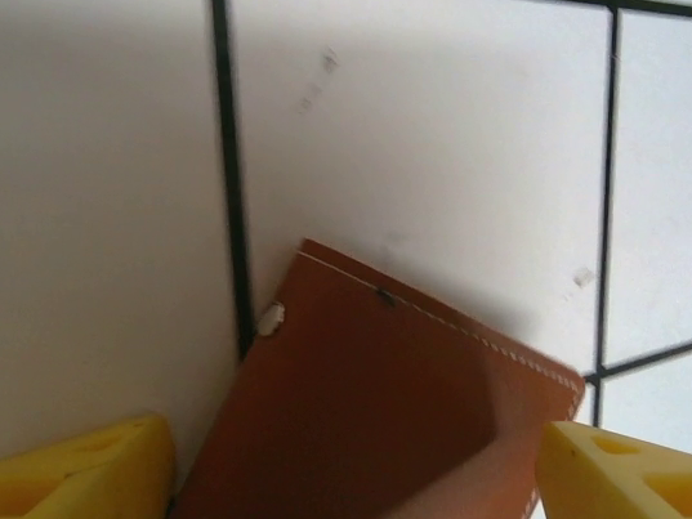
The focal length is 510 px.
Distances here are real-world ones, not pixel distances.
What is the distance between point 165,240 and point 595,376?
123 millimetres

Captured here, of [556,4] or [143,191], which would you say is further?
[556,4]

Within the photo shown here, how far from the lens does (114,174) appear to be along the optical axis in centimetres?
8.4

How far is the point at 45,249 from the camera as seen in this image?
8.2 cm

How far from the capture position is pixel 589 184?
5.20 inches

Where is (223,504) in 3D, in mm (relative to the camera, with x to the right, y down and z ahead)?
(-22, 44, 90)

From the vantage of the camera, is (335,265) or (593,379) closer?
(335,265)

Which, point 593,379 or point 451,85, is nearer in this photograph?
point 451,85

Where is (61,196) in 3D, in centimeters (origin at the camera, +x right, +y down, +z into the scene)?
(-4.6, -1.0, 8.1)

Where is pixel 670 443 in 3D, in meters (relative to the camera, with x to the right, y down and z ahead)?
(0.107, 0.061, 0.166)

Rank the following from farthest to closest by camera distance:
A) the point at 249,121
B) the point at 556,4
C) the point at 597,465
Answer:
the point at 556,4 > the point at 249,121 > the point at 597,465

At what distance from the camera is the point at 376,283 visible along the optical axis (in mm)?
92

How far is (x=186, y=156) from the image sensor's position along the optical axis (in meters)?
0.089

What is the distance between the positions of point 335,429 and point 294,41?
0.236 feet

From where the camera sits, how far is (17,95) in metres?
0.077

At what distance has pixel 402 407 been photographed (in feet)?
0.310

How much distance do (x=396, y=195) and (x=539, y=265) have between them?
46 millimetres

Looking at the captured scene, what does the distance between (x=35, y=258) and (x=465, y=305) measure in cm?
8.8

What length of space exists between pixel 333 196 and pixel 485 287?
0.150ft

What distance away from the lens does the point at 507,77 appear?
0.116 metres

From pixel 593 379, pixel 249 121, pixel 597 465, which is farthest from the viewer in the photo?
pixel 593 379

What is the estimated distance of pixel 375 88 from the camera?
0.102 metres
